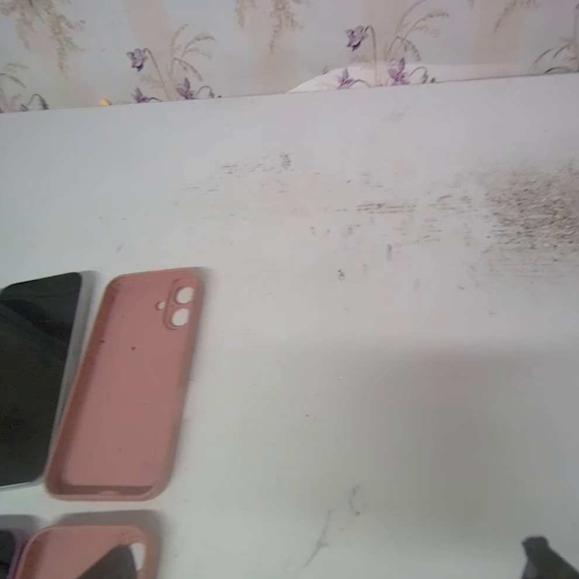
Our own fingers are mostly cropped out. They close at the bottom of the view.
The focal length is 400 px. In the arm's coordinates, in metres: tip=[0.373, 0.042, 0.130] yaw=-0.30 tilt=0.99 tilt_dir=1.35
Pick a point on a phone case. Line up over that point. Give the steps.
Phone case: at (116, 444)
Where the gripper would land: (351, 577)
Error right in the picture ≈ -0.145 m
Error up in the picture ≈ 0.066 m
Picture right, in the arm's axes = (cos(yaw), sin(yaw)) = (cos(-0.30), sin(-0.30)) = (0.955, -0.296)
Picture up, in the arm's axes = (-sin(yaw), cos(yaw)) = (0.296, 0.955)
Move = error right × picture right + error up × picture up = -0.145 × (0.955, -0.296) + 0.066 × (0.296, 0.955) = (-0.119, 0.106) m
New position = tip + move = (0.373, 0.042) + (-0.119, 0.106) = (0.254, 0.148) m
Length of the move = √((-0.119)² + 0.106²) = 0.159 m
Lined up to begin with (within 0.02 m)? 0.159 ≥ 0.02, so no
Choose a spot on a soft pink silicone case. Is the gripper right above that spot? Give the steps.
Soft pink silicone case: at (61, 552)
Where the gripper would land: (351, 577)
Error right in the picture ≈ -0.160 m
Error up in the picture ≈ 0.010 m
Picture right, in the arm's axes = (cos(yaw), sin(yaw)) = (cos(-0.30), sin(-0.30)) = (0.955, -0.296)
Picture up, in the arm's axes = (-sin(yaw), cos(yaw)) = (0.296, 0.955)
Move = error right × picture right + error up × picture up = -0.160 × (0.955, -0.296) + 0.010 × (0.296, 0.955) = (-0.150, 0.057) m
New position = tip + move = (0.373, 0.042) + (-0.150, 0.057) = (0.223, 0.099) m
Length of the move = √((-0.150)² + 0.057²) = 0.160 m
Lined up (within 0.02 m)? 0.160 ≥ 0.02, so no
